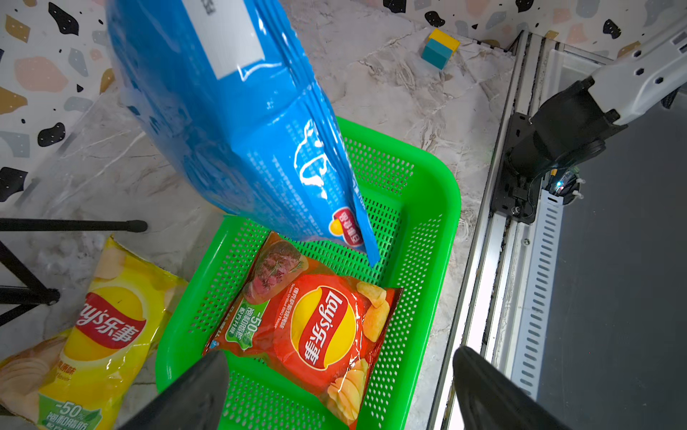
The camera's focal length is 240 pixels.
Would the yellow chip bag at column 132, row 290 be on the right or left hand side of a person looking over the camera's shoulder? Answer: left
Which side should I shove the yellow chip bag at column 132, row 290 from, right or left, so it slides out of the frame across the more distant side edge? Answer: left
